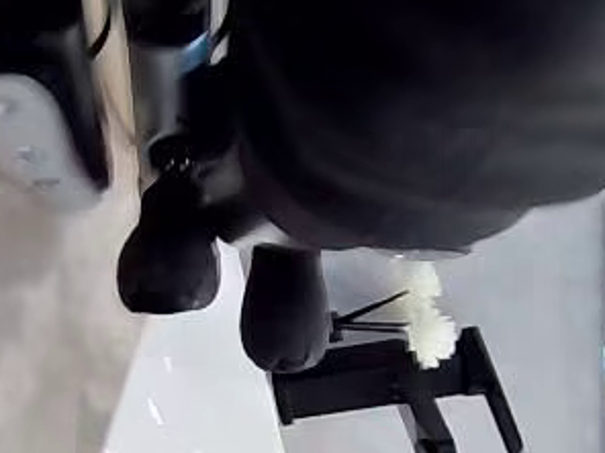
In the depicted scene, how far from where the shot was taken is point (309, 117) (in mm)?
61

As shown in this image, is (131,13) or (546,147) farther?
(131,13)

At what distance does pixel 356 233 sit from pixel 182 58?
4.5 centimetres

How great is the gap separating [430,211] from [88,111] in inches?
2.30

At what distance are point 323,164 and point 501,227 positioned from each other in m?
0.022

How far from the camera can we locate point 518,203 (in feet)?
0.218

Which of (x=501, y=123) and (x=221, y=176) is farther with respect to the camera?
(x=221, y=176)

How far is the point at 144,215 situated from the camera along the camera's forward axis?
0.338ft

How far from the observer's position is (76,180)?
113 millimetres

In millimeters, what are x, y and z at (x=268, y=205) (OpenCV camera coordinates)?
(-4, -2, 76)

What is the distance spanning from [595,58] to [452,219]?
0.89 inches

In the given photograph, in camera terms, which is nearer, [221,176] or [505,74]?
[505,74]

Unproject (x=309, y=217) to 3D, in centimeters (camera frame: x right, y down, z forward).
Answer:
(0.1, -0.1, 7.3)

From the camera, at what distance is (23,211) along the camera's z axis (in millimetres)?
201

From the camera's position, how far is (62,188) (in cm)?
11.5

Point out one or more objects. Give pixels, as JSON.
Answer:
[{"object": "black tap", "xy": [393, 380]}]

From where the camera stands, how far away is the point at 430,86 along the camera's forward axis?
55mm

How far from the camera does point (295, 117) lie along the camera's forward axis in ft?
0.204
